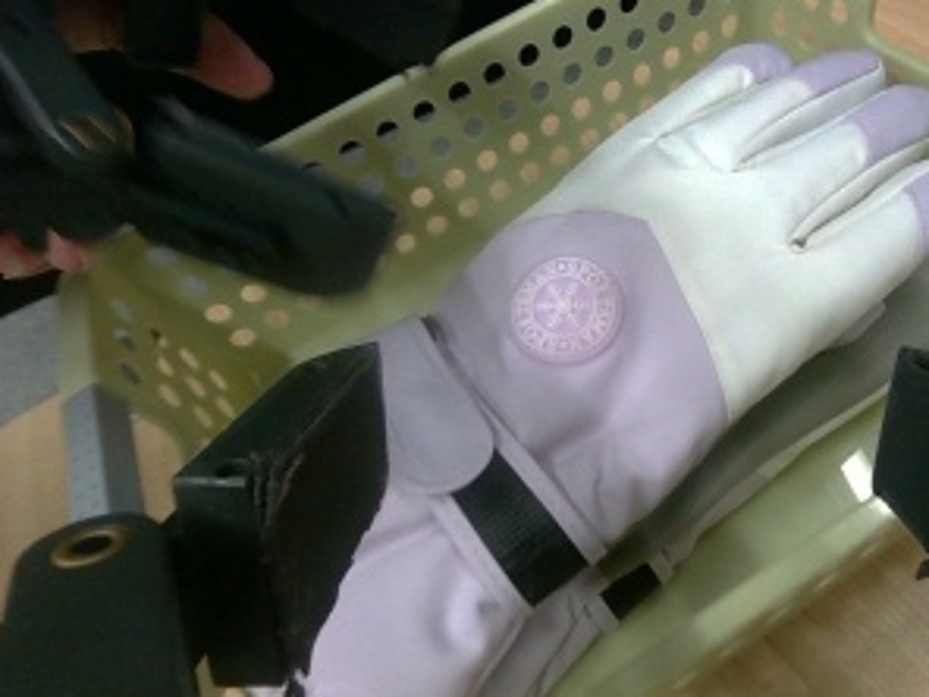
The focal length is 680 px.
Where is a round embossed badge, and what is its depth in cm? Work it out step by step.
Location: (566, 296)
Endpoints: (513, 310), (619, 310)
Size in pixels = 619 - 513 = 106 px
Physical size: about 2.8 cm
Depth = focal length * physical size / size in pixels = 680 * 2.8 / 106 = 18.0 cm
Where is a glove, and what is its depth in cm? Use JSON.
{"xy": [723, 240], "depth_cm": 17.8}
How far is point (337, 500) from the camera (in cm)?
8.0
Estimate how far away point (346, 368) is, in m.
0.09
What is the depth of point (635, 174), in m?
0.20
